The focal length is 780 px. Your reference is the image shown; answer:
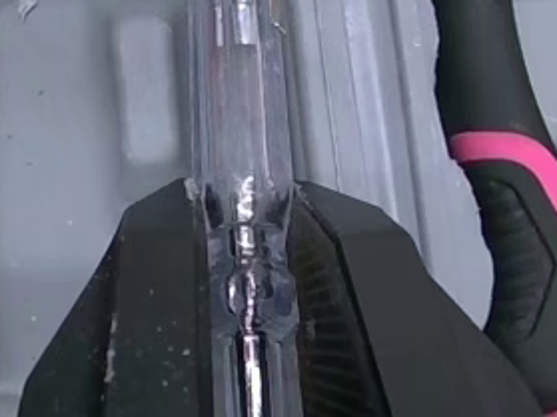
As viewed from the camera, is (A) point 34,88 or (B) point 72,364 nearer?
(B) point 72,364

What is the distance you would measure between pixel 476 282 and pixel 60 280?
61 millimetres

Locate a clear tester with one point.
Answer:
[230,36]

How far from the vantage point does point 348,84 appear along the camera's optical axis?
4.57 inches

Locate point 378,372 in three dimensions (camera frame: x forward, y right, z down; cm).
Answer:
(6.5, 0.8, 1.3)

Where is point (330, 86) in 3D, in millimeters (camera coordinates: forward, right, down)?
(115, 7, -18)

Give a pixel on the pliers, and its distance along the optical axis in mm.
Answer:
(532, 238), 117 mm

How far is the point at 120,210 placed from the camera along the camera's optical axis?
0.12m

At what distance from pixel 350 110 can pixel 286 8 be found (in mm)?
19

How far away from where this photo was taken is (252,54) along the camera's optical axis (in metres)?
0.11

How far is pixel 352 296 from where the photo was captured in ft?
0.24

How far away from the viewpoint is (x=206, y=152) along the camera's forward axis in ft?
0.34

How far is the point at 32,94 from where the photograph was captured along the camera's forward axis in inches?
4.79

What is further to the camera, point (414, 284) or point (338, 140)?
point (338, 140)

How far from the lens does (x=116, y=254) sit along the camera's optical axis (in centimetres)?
7.7

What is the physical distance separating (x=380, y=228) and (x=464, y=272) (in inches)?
1.49

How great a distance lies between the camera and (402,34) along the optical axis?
12.0cm

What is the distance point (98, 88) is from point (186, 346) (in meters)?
0.07
